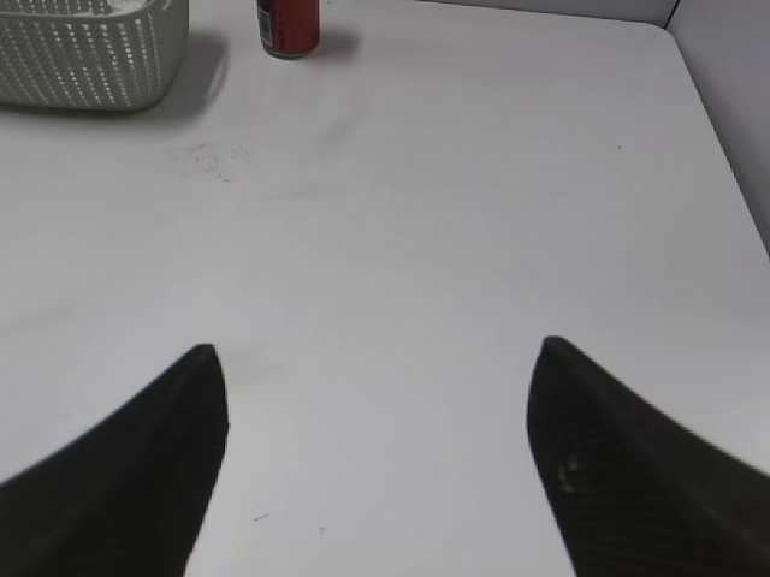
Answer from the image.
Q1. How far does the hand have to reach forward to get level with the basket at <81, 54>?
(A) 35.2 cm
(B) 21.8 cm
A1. (A) 35.2 cm

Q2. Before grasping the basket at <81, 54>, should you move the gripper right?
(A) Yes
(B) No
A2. (B) No

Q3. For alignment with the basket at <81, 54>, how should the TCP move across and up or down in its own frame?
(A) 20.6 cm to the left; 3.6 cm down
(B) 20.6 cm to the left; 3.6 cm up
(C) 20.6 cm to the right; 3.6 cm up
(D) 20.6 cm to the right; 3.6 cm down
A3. (B) 20.6 cm to the left; 3.6 cm up

